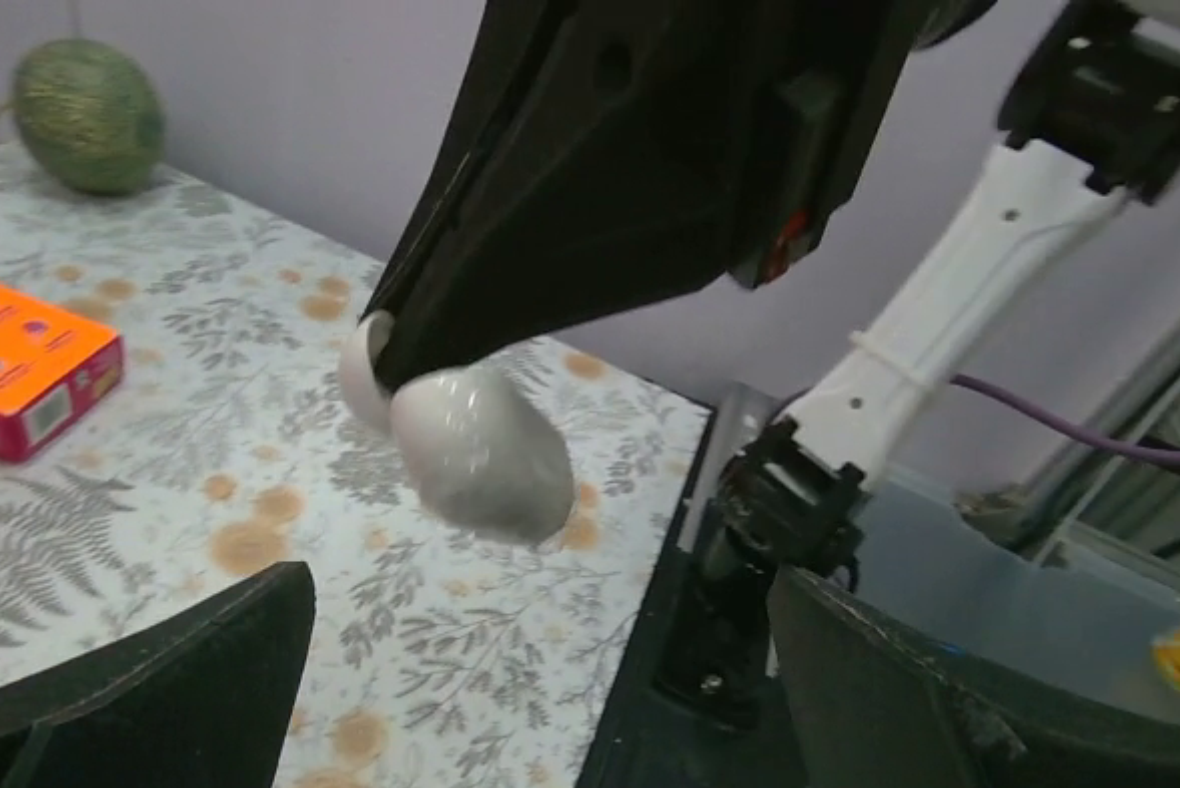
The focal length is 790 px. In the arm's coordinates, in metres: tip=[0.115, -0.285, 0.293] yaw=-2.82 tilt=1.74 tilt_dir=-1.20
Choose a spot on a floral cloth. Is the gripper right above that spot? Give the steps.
Floral cloth: pixel (465, 656)
Going straight down, the gripper lands: below the image
Offset right in the image ≈ 0.031 m
Offset up in the image ≈ 0.189 m
Image right, in the arm's axes = (cos(yaw), sin(yaw)) = (cos(-2.82), sin(-2.82)) = (-0.949, -0.316)
Image up, in the arm's axes = (-sin(yaw), cos(yaw)) = (0.316, -0.949)
Move = offset right * image right + offset up * image up = 0.031 * (-0.949, -0.316) + 0.189 * (0.316, -0.949) = (0.030, -0.189) m
Target = tip + move = (0.115, -0.285) + (0.030, -0.189) = (0.145, -0.474) m
Length of the move = sqrt(0.030^2 + (-0.189)^2) = 0.191 m
Lined up (within 0.02 m)? 0.191 >= 0.02, so no
